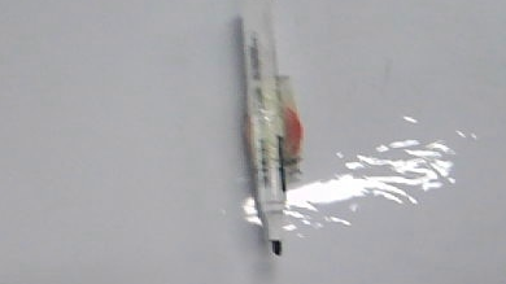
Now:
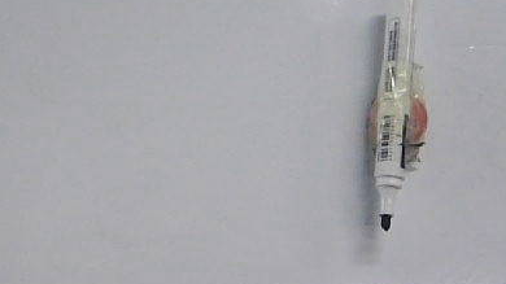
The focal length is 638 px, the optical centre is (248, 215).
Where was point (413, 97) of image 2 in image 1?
[283, 114]
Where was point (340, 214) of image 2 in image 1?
[233, 239]
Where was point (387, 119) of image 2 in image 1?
[262, 144]
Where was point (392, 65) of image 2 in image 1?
[258, 85]
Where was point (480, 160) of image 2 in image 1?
[359, 160]
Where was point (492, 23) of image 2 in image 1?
[354, 14]
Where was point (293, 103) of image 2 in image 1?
[168, 132]
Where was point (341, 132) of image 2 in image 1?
[221, 155]
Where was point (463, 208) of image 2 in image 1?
[349, 212]
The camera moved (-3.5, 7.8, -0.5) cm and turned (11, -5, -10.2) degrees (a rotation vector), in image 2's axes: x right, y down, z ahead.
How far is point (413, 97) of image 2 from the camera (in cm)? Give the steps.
Match in image 1: (283, 114)
Lens distortion: small
Corrected for the turn = (283, 114) rotated by (-11, 5, 10.2) degrees = (345, 249)
Disparity in y = 249 - 97 = 152 px
Pixels from centre = 249 - 215 = 34 px
Depth = (focal length * move down - pixels from centre * move ahead) / disparity = (638 * 7.8 - 34 * (-0.5)) / 152 = (4976.4 - (-17)) / 152 = 4993.4 / 152 = 32.9 cm
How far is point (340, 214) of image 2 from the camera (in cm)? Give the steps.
Match in image 1: (233, 239)
Lens distortion: small
Corrected for the turn = (233, 239) rotated by (-11, 5, 10.2) degrees = (274, 366)
Disparity in y = 366 - 214 = 152 px
Pixels from centre = 366 - 215 = 151 px
Depth = (focal length * move down - pixels from centre * move ahead) / disparity = (638 * 7.8 - 151 * (-0.5)) / 152 = (4976.4 - (-75.5)) / 152 = 5051.9 / 152 = 33.2 cm
